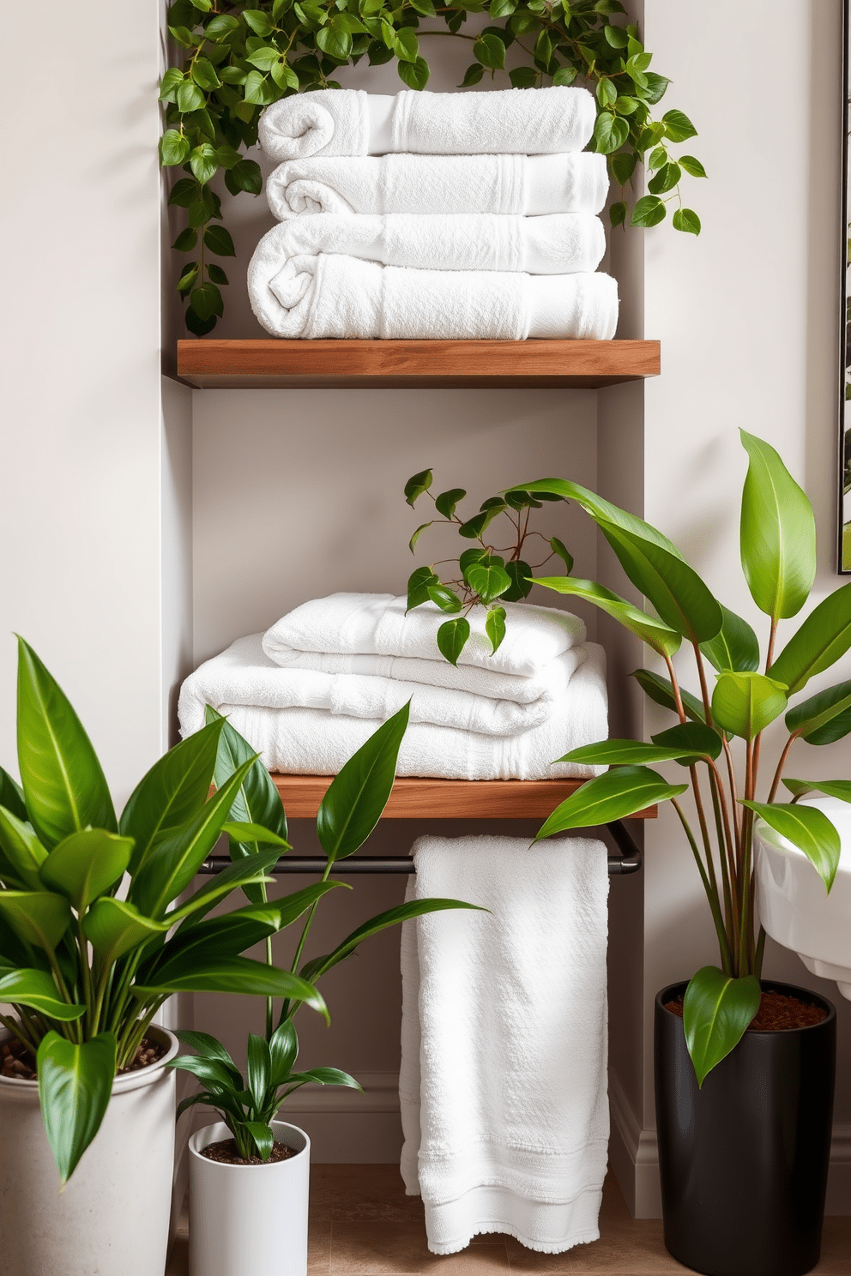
[request] What depth would a depth sensor at the camera report for the black metal towel bar in m? No need to be exact. Digits only.
[reply] 1.8
[request] Tell me how far into the scene the stack of folded towels at (x=397, y=666) sits, measured from the camera. Use m. No need to be exact. Digits only.
[reply] 1.8
[request] Does the white bath towel at (x=420, y=742) lie beyond 1 m of the camera? (Y/N)
[reply] Y
[request] Calculate the distance from the black metal towel bar at (x=408, y=865) to the stack of folded towels at (x=397, y=666). Use m. No need to be exact. Digits only.
[reply] 0.2
[request] Judging from the image, how far is the white bath towel at (x=420, y=742) from the white rolled towel at (x=423, y=301) in m? No need to be exact. Digits only.
[reply] 0.4
[request] From where this photo was taken, how far away is the white rolled towel at (x=423, y=301) in m? No need to be exact. Digits only.
[reply] 1.7
[request] Length of the straight line joining the lower wooden shelf at (x=444, y=799) and the wooden shelf at (x=415, y=363) in m? No need to be exact. Digits only.
[reply] 0.4
[request] Not the pixel distance, the real one: how far is the point at (x=846, y=303) from the point at (x=495, y=852) in m? No need to be exact. Digits only.
[reply] 0.7
